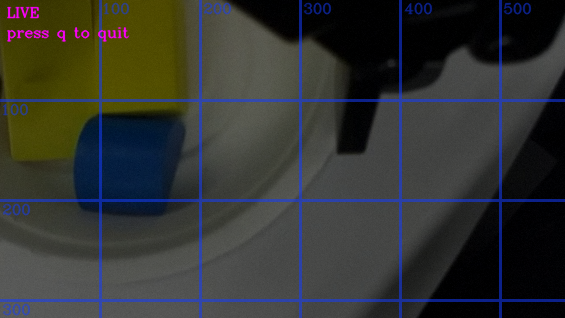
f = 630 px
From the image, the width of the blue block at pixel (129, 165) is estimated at 3.4 cm.
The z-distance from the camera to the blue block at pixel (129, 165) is 20.6 cm.
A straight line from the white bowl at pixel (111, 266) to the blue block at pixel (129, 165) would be 3.7 cm long.
